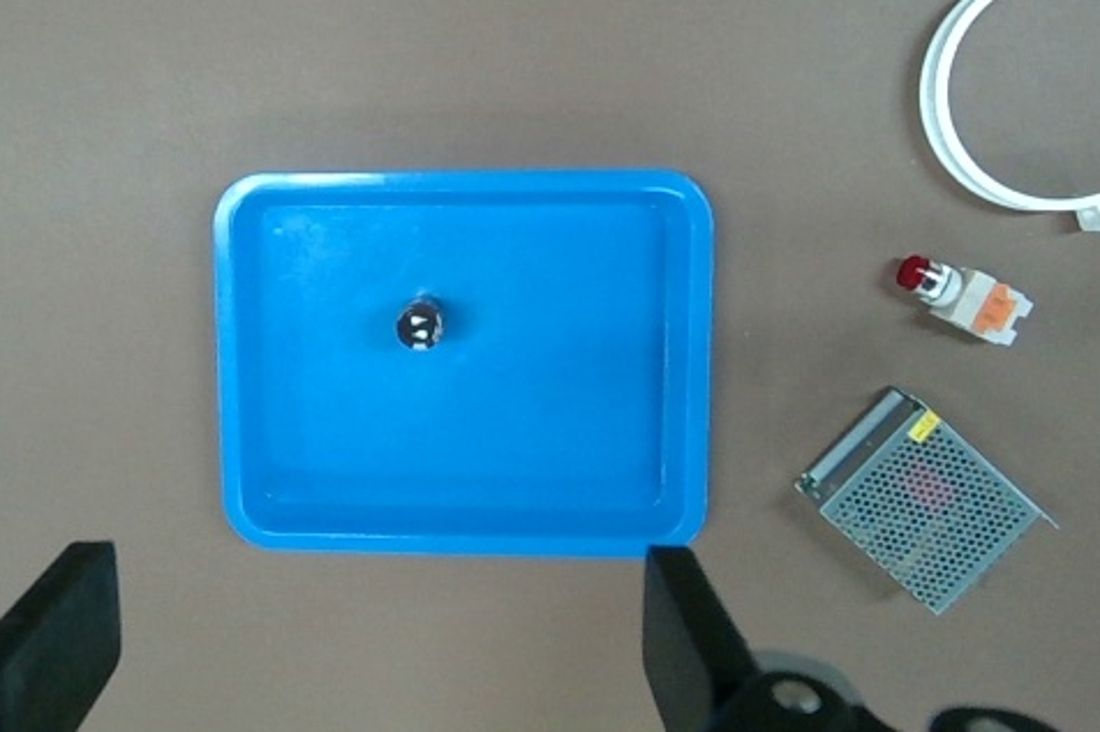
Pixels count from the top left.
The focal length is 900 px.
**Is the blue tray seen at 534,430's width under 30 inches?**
Yes.

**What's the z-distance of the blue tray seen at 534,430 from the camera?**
63.7 centimetres.

